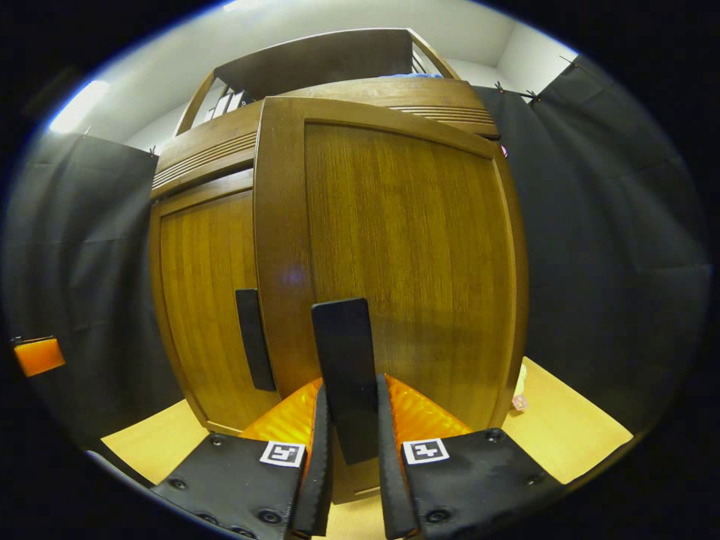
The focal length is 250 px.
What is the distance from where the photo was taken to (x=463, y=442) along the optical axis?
54 mm

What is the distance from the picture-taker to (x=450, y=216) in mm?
160

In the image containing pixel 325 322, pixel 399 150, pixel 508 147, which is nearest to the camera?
pixel 325 322

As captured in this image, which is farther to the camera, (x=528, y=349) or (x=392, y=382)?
(x=528, y=349)

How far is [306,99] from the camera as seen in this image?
0.401ft

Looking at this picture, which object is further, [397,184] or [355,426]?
[397,184]

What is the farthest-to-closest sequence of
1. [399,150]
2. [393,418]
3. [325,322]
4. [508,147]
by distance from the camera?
[508,147] > [399,150] > [325,322] > [393,418]

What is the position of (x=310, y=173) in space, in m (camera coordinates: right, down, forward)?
(-0.028, -0.063, 0.125)

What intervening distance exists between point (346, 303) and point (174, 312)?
0.759 feet

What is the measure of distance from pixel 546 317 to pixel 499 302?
85.0 centimetres

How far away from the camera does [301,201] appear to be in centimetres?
12.2

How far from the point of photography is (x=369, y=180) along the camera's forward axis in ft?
0.455

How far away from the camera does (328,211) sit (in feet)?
0.427

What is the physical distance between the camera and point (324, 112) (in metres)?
0.125

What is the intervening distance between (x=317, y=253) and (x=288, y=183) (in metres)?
0.047

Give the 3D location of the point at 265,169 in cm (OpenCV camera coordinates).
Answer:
(-5.2, -6.3, 11.5)

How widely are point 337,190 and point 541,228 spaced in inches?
36.76

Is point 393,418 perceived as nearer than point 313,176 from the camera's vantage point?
Yes

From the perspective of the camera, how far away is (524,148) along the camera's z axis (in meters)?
0.684

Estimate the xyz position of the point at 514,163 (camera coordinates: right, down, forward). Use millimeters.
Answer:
(645, -503, 754)

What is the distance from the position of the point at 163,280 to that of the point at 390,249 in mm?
254

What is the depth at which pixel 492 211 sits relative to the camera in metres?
0.173

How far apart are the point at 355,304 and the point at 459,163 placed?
150mm
